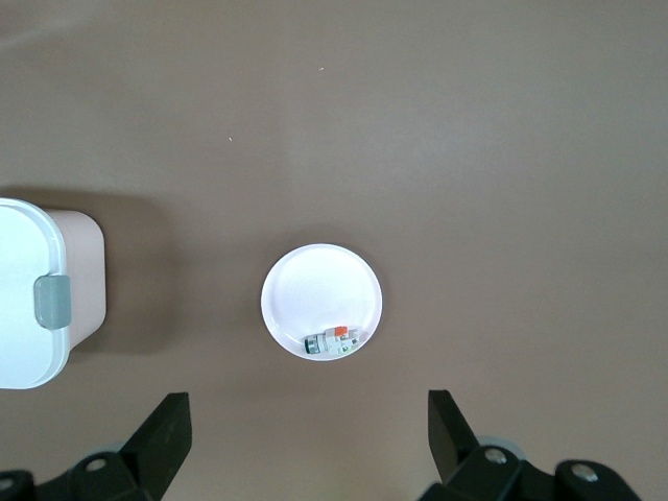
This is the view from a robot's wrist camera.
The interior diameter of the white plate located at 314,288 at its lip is 167mm.
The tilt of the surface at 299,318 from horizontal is 2°.
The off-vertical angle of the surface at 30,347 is 89°.
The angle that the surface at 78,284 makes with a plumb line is 18°.
